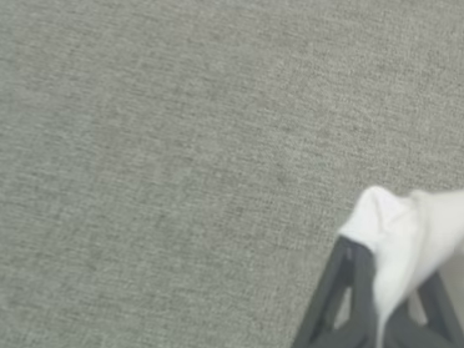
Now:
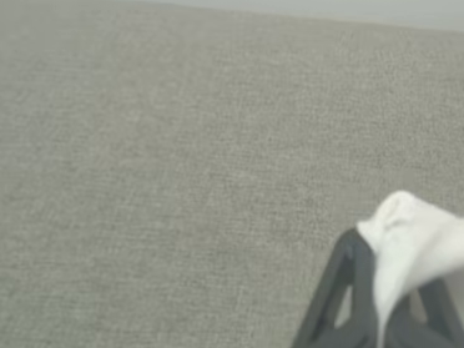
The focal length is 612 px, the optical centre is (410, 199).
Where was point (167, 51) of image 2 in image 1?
out of view
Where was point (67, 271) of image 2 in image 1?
out of view
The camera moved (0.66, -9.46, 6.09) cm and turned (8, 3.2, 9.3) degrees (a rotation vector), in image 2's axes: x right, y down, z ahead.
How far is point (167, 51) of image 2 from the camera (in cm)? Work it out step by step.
Same point in image 1: out of view, so can't triangulate
Estimated depth ≈ 36.9 cm
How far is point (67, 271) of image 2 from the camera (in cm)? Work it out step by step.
Same point in image 1: out of view, so can't triangulate
Estimated depth ≈ 22.9 cm
